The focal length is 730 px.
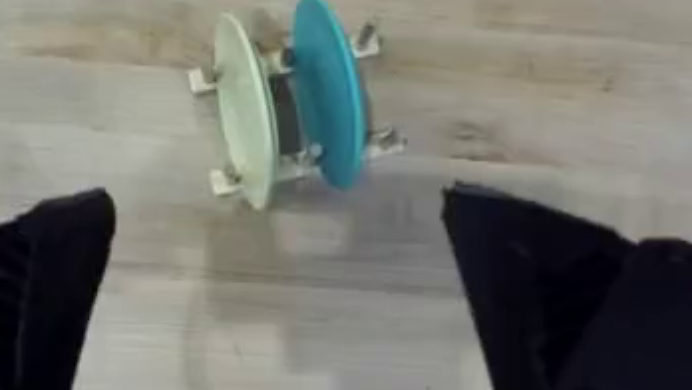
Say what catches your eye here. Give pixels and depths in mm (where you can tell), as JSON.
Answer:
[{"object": "cream plate", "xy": [247, 112]}, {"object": "small wooden dish rack", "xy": [205, 80], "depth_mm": 458}, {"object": "teal plate", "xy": [329, 92], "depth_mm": 409}]

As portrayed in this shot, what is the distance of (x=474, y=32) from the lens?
502 millimetres

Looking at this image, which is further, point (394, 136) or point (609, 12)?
point (609, 12)

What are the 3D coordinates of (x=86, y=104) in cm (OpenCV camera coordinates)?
(-17.2, -6.0, 46.4)

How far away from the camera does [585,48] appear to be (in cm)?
51.2

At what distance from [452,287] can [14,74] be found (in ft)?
1.05

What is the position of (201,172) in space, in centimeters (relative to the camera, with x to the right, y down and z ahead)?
(-9.5, -1.5, 47.2)

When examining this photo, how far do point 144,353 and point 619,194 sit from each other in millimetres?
331

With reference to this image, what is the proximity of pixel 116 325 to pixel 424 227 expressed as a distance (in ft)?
0.69

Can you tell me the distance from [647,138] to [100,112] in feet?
1.21

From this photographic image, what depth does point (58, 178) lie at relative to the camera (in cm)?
45.9

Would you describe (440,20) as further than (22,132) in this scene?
Yes

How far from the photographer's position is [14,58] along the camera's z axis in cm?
45.9

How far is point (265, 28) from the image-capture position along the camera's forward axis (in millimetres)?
483

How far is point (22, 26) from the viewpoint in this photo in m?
0.46

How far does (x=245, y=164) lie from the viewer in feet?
1.44

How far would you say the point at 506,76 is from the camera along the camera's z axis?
0.50 metres

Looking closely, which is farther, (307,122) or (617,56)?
(617,56)
